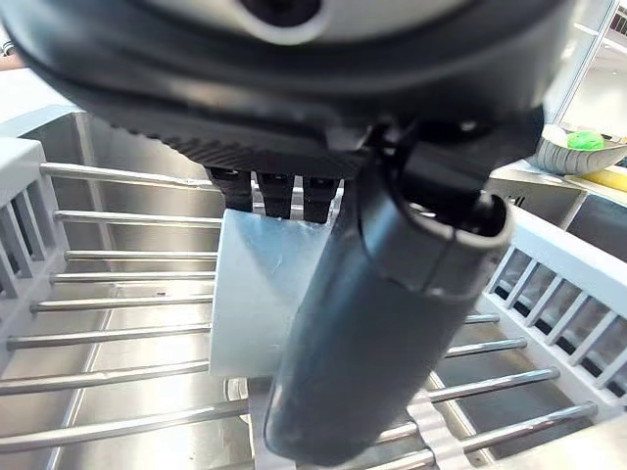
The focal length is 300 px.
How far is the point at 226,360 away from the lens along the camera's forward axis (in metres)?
0.125

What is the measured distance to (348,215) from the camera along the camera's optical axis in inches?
2.38

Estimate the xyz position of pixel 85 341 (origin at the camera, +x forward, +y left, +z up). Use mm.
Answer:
(155, 126, -49)

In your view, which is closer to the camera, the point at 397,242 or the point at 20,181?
the point at 397,242

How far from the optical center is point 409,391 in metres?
0.070

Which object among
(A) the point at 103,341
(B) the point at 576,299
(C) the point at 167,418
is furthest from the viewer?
(B) the point at 576,299

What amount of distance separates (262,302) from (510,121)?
0.101 m

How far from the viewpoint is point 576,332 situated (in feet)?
0.682

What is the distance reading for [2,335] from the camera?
146mm

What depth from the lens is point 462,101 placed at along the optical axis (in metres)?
0.048

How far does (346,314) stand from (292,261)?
6.8cm

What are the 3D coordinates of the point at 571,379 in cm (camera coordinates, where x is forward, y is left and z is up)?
(20.1, -16.6, -9.0)

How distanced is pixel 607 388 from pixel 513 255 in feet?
0.352

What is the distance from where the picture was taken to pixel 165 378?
199mm

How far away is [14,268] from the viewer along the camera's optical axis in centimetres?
16.9

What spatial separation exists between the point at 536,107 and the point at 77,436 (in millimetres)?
166

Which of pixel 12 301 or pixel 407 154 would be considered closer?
pixel 407 154
